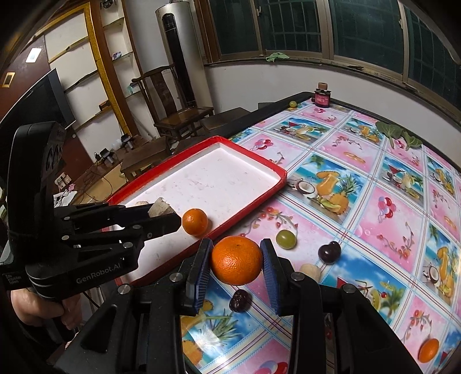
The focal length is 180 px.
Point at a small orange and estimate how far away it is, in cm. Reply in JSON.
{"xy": [195, 221], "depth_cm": 22.8}
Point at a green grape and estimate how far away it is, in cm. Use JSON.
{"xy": [286, 239], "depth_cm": 21.0}
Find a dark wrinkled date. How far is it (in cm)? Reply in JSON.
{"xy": [240, 301], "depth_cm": 16.8}
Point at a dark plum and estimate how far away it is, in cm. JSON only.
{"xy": [329, 252], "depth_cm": 18.2}
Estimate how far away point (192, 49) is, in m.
1.355
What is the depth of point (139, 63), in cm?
123.0
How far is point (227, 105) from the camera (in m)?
1.917
